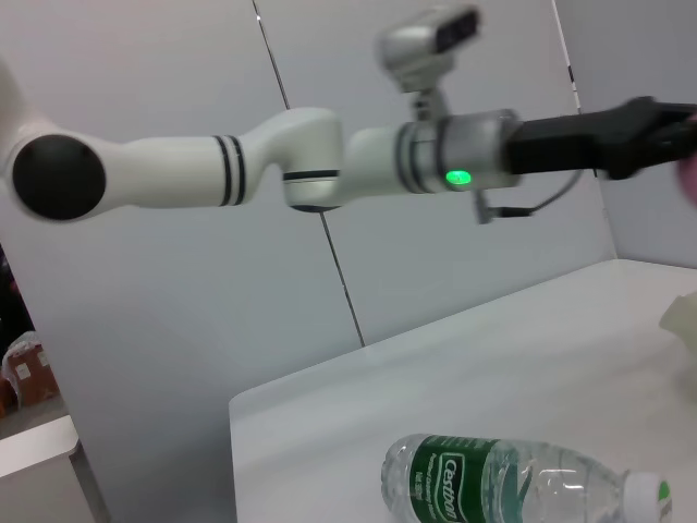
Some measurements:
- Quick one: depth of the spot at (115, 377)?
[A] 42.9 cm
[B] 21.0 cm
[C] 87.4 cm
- [C] 87.4 cm
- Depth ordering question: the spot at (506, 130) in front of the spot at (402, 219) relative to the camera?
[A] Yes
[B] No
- [A] Yes
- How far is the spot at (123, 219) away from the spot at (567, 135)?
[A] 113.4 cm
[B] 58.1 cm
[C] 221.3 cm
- [B] 58.1 cm
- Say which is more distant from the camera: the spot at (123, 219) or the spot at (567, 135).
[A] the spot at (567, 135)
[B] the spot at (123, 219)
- [B] the spot at (123, 219)
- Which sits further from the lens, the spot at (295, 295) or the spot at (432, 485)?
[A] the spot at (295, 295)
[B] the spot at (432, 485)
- [A] the spot at (295, 295)
